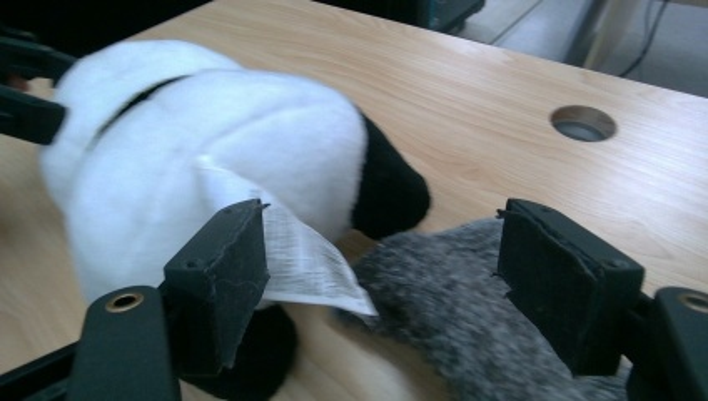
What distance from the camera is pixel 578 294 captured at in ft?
0.231

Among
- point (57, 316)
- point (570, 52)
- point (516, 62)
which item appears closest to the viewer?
point (57, 316)

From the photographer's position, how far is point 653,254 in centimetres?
21.4

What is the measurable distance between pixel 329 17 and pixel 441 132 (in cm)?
27.9

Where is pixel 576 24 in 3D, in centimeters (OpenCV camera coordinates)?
(82.3, -64.7, 132.5)

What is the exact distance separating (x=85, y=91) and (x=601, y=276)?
0.796 ft

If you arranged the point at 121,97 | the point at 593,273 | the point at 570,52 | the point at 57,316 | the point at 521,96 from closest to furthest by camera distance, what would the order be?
the point at 593,273
the point at 121,97
the point at 57,316
the point at 521,96
the point at 570,52

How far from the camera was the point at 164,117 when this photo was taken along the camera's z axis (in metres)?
0.140

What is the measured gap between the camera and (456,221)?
244 millimetres

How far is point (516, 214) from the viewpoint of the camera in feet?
0.307

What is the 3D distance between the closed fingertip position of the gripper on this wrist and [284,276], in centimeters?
3.5

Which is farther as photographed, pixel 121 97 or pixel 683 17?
pixel 683 17

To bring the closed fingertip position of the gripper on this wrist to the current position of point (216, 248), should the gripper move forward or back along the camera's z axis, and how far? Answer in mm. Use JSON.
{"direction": "back", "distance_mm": 42}

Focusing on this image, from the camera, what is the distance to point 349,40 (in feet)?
1.417

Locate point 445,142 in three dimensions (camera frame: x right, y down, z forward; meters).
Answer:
(0.075, -0.047, 0.297)

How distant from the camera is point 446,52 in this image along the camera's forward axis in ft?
1.289

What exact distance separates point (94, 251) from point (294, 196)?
0.254ft

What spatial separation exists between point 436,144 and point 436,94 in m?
0.073

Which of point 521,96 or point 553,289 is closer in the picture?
point 553,289

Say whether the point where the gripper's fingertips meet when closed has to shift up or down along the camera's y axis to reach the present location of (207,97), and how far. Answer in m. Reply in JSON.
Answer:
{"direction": "up", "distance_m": 0.046}

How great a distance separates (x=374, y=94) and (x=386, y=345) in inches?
9.46

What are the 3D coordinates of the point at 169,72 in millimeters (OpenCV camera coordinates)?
(-95, -66, 187)

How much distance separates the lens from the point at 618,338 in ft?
0.224

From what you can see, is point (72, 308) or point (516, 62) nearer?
point (72, 308)

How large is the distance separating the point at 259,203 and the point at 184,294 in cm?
3.3

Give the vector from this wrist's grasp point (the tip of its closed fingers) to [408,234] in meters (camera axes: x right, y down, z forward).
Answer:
(0.023, 0.014, 0.099)

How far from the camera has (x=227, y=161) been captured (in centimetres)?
12.9
